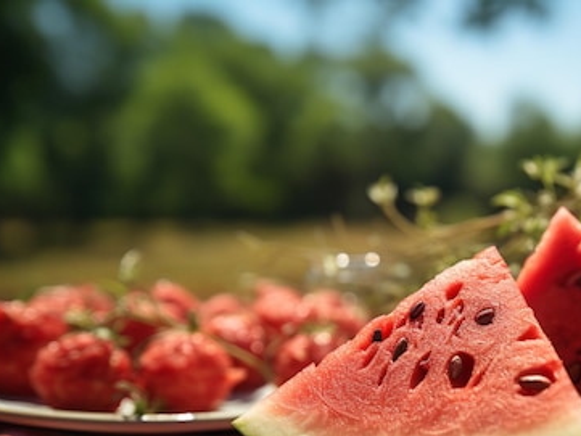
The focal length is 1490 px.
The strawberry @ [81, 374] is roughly 0.051 m across.
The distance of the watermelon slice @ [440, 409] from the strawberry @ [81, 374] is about 0.233 m.
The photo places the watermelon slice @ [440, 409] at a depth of 0.581 m.
